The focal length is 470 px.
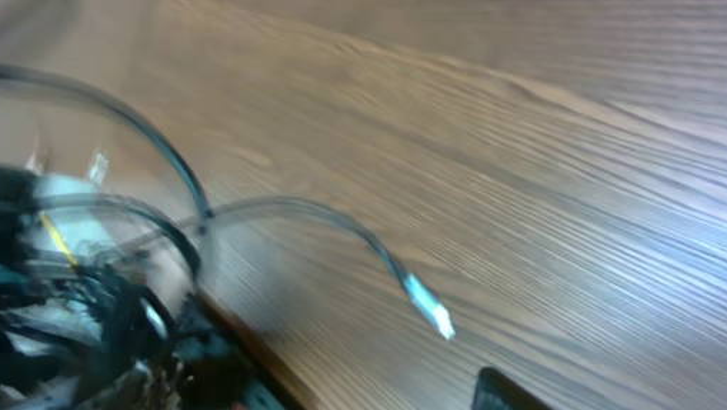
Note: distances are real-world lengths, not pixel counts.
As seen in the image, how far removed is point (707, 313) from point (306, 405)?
346 mm

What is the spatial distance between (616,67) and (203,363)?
0.44 m

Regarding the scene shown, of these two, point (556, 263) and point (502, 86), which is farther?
point (502, 86)

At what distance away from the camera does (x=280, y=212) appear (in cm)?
53.0

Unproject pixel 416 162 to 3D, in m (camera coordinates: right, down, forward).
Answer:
(0.047, -0.039, 0.433)

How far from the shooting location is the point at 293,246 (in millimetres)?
509

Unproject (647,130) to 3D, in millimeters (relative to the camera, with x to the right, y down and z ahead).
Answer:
(191, -50, 329)

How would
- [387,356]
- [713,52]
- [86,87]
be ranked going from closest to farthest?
[713,52]
[387,356]
[86,87]

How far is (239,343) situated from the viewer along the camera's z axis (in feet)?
1.71

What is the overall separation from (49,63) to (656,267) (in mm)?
861

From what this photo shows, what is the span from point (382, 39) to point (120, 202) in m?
0.56

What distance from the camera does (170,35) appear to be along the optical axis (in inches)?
29.63

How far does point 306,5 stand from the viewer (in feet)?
1.83

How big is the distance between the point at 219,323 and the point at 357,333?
200mm

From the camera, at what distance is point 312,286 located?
1.591ft

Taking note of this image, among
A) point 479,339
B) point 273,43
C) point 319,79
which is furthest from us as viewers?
point 273,43

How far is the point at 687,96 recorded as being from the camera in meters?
0.32

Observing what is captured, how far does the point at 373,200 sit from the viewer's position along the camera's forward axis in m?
0.46

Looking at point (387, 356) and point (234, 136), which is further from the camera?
point (234, 136)

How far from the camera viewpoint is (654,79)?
33.2cm

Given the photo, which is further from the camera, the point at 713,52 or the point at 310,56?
the point at 310,56

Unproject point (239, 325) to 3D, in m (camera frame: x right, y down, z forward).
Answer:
(-0.150, 0.145, 0.545)

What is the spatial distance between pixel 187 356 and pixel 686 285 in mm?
419
